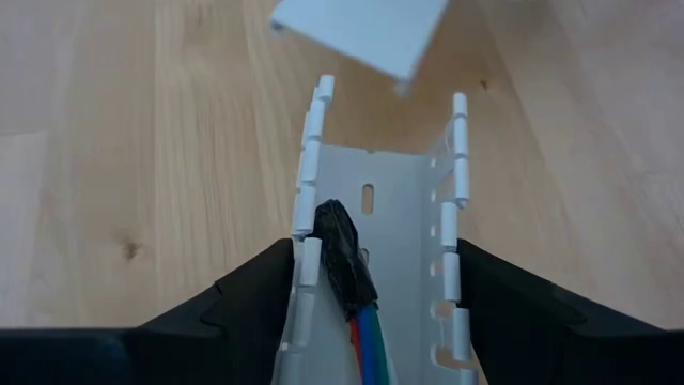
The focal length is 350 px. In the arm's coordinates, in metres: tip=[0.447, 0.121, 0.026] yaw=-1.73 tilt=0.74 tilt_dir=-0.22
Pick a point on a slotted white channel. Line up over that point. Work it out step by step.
Slotted white channel: pixel (381, 218)
Spot straight below the gripper: (371, 265)
Gap right in the picture ≈ 0.003 m
Gap up in the picture ≈ 0.017 m
Picture right, in the arm's axes = (cos(yaw), sin(yaw)) = (cos(-1.73), sin(-1.73)) = (-0.159, -0.987)
Picture up, in the arm's axes = (-sin(yaw), cos(yaw)) = (0.987, -0.159)
Move = gap right * picture right + gap up * picture up = 0.003 * (-0.159, -0.987) + 0.017 * (0.987, -0.159) = (0.016, -0.006) m
Goal = tip + move = (0.447, 0.121) + (0.016, -0.006) = (0.463, 0.115) m
Length of the move = sqrt(0.016^2 + (-0.006)^2) = 0.017 m
Lined up before moving (within 0.02 m)? 0.017 < 0.02, so yes
